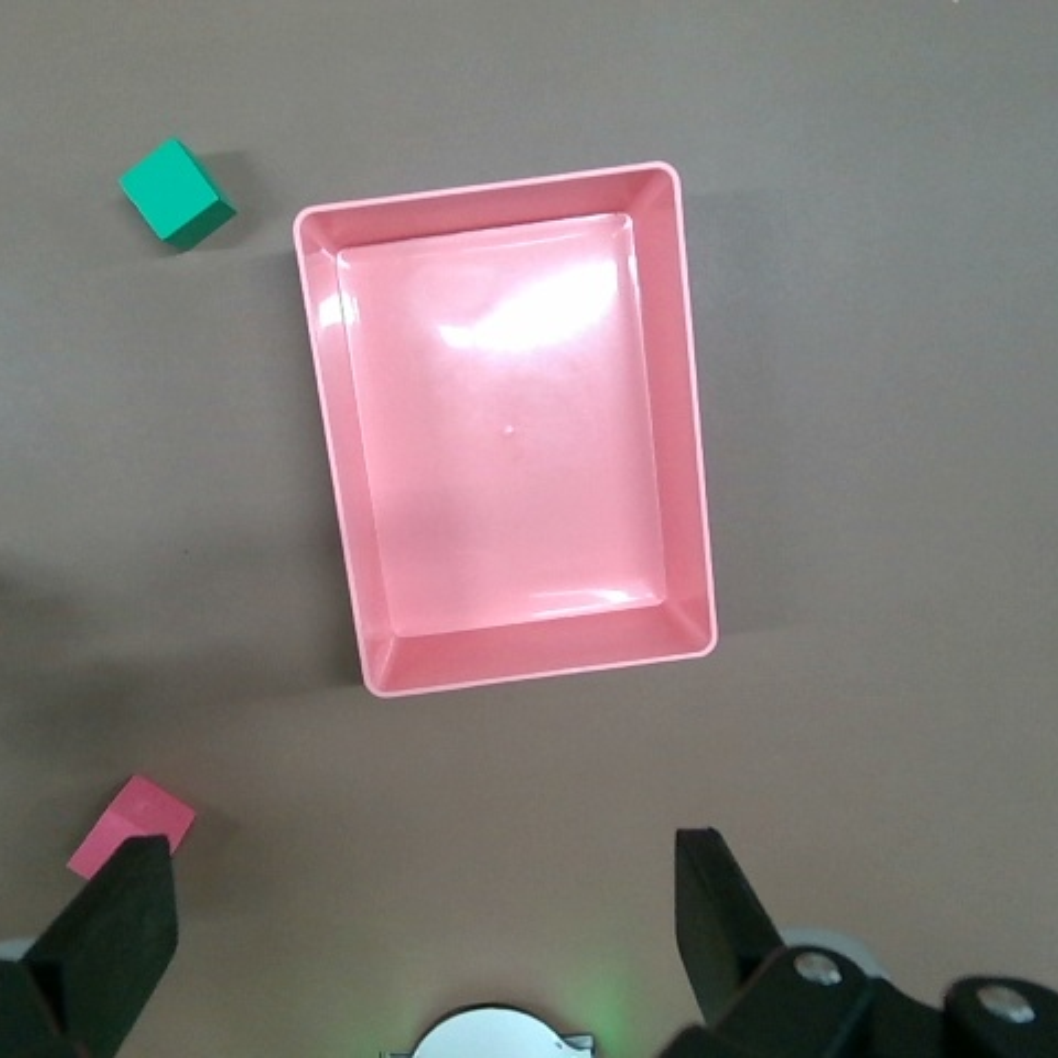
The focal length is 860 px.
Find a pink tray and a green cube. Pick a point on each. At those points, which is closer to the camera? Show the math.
Pink tray: pixel (503, 325), depth ≈ 63.2 cm
Green cube: pixel (170, 186), depth ≈ 56.5 cm
Comparison: 56.5 < 63.2
Closer: green cube
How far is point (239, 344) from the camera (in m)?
0.63
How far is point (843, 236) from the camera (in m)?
0.62
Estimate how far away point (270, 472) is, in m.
0.65
